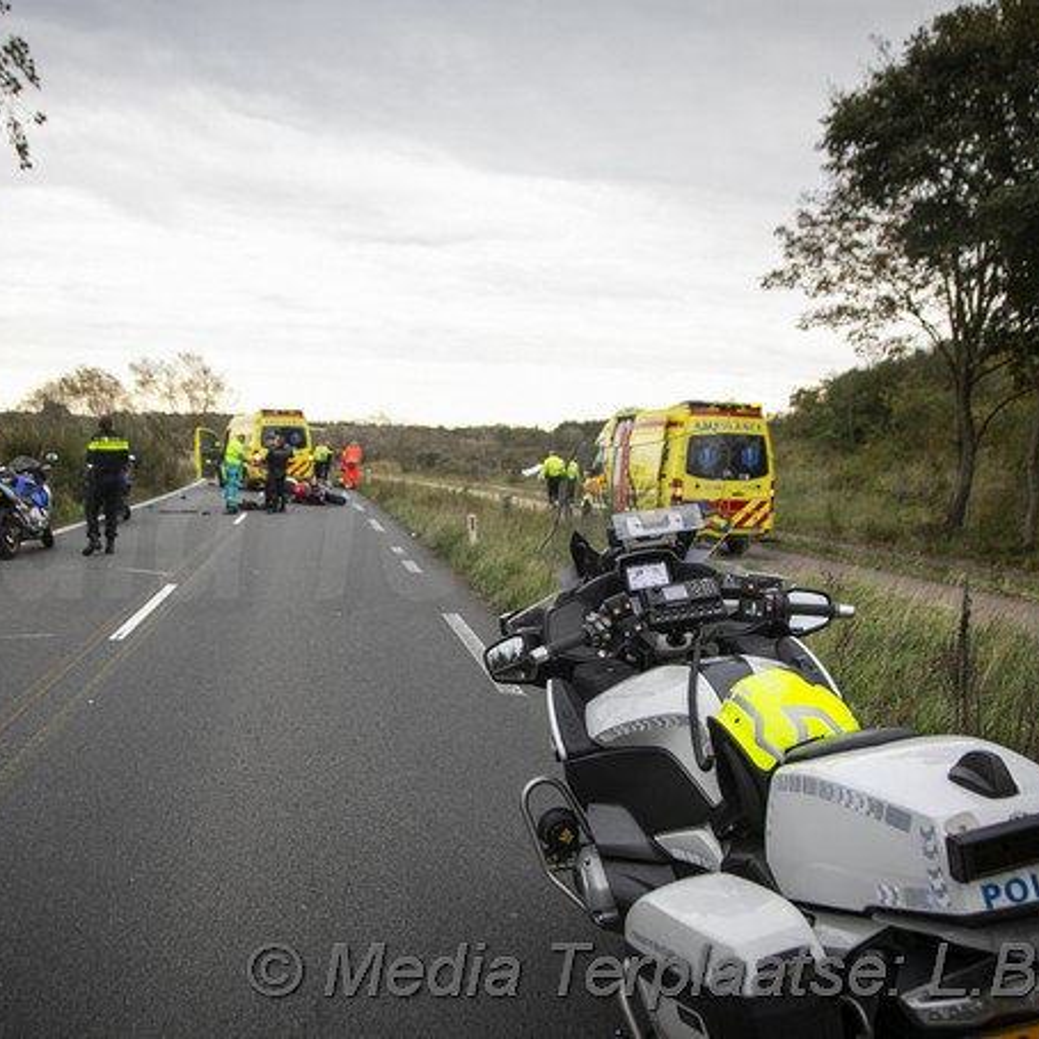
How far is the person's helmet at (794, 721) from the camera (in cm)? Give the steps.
Endpoints: (733, 740), (835, 692)
Actual size ≈ 29.3 cm
Size in pixels = √((835 − 733)² + (740 − 692)²) = 113 px
Focal length ≈ 970 px
Distance = focal length × actual size ÷ size in pixels = 970 × 29.3 ÷ 113 = 251.5 cm
